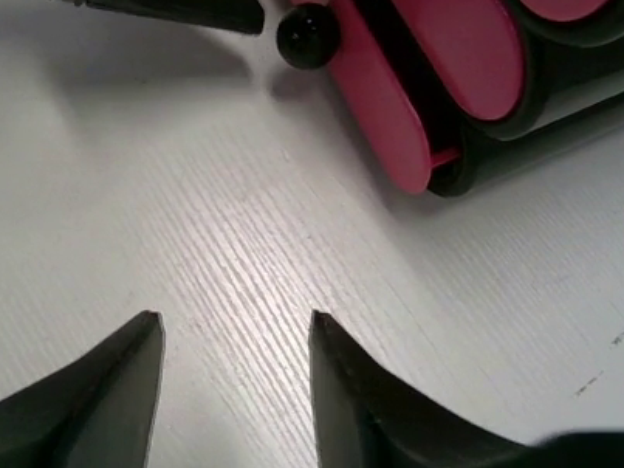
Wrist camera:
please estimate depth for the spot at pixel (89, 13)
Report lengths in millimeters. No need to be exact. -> 318 millimeters.
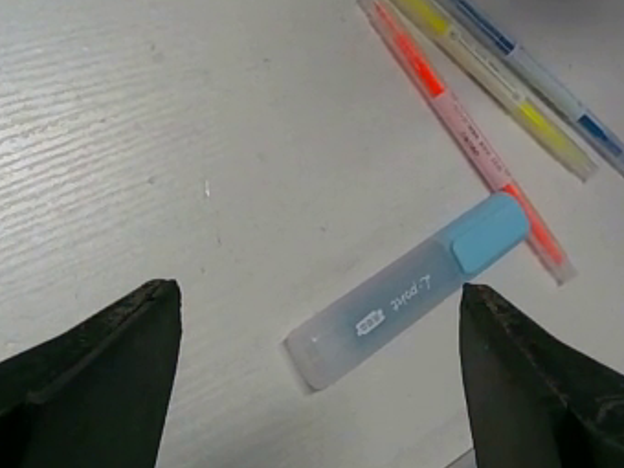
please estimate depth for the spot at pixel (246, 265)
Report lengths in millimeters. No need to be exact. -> 255 millimeters.
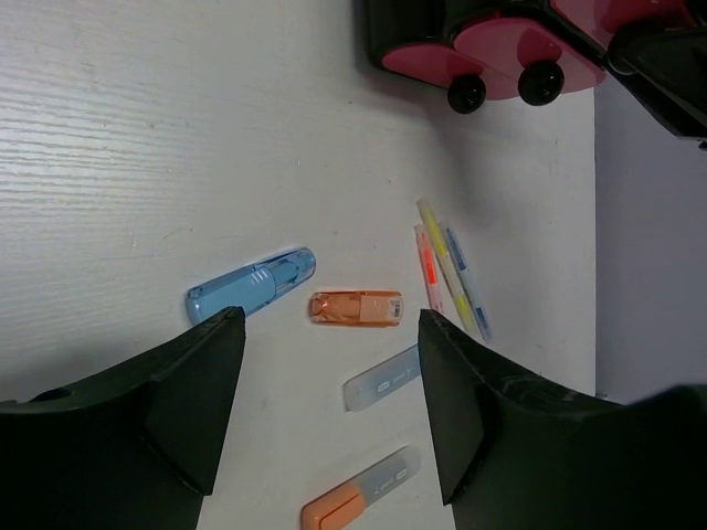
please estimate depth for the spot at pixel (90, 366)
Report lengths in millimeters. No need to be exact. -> 198 millimeters.
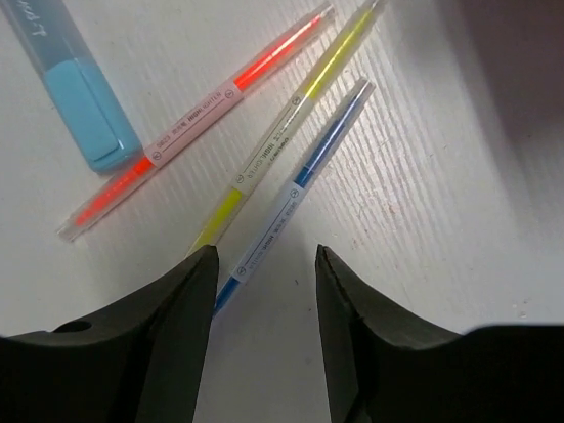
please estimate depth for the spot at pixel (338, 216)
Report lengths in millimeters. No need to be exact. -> 178 millimeters.
